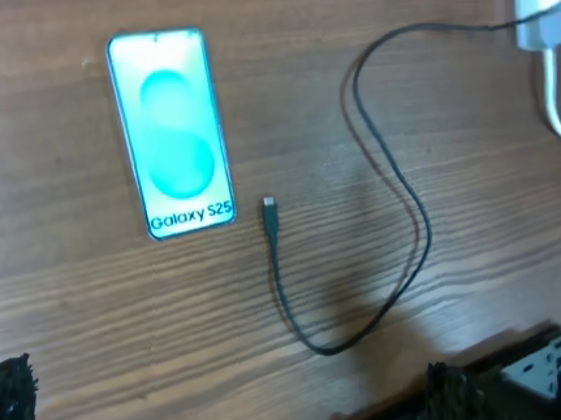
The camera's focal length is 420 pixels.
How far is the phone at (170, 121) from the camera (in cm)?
30.3
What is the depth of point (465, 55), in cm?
41.0
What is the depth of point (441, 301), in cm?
43.7
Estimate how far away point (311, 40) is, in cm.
35.1
